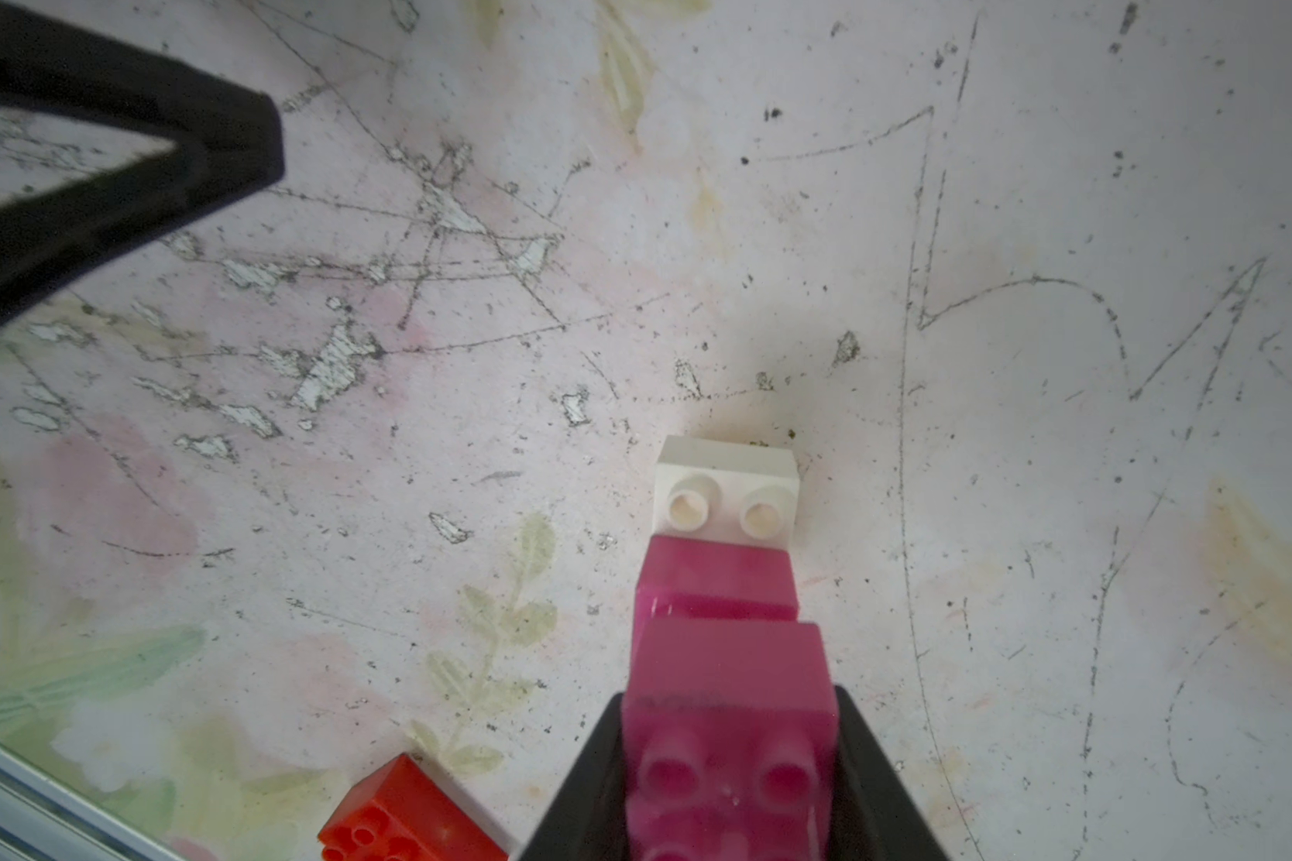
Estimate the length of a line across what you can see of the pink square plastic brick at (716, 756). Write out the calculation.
Actual size ~ 3.1 cm
Opposite edges: (625, 753), (833, 760)
Size in pixels = sqrt((833 - 625)**2 + (760 - 753)**2) = 208 px
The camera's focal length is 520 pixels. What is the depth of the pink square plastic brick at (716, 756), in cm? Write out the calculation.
Depth = focal length * actual size / size in pixels = 520 * 3.1 / 208 = 7.8 cm
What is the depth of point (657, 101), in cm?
14.6
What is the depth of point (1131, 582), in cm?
18.2
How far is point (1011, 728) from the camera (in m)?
0.199
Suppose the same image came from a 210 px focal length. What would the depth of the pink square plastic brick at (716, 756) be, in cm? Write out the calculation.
Depth = focal length * actual size / size in pixels = 210 * 3.1 / 208 = 3.1 cm
